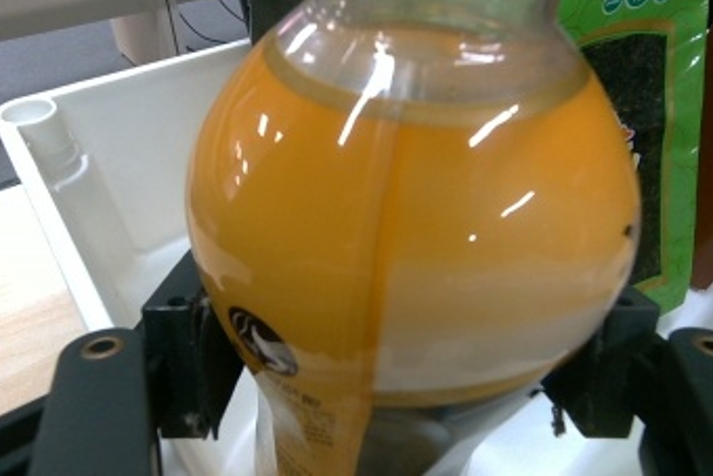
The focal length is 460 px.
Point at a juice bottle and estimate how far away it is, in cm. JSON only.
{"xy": [407, 214], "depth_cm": 5.0}
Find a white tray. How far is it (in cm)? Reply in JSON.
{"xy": [95, 170], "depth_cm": 17.4}
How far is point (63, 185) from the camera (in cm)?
15.7
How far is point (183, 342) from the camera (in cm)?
7.2
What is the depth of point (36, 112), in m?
0.15
